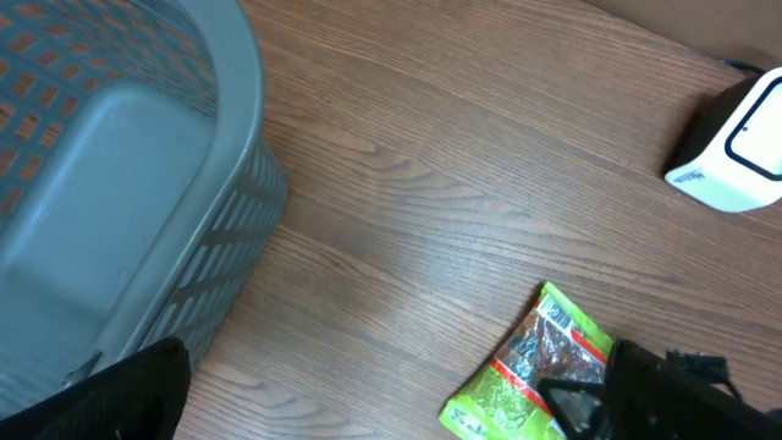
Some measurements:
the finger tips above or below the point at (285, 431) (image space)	above
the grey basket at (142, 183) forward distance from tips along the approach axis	0.33 m
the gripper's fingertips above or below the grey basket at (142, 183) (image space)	below
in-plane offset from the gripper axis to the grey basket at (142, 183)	left 0.28 m; down 0.08 m
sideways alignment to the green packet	right 0.17 m
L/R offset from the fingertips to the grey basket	left 0.28 m
